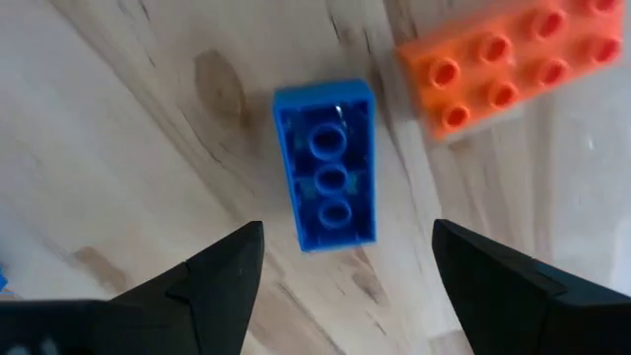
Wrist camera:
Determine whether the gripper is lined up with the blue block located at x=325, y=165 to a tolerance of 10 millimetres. no
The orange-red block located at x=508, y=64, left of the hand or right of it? right
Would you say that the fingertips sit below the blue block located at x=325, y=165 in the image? yes
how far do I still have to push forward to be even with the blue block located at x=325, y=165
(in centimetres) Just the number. 1.2
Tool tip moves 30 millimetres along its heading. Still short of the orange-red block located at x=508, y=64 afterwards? no
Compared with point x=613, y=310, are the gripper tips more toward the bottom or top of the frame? top
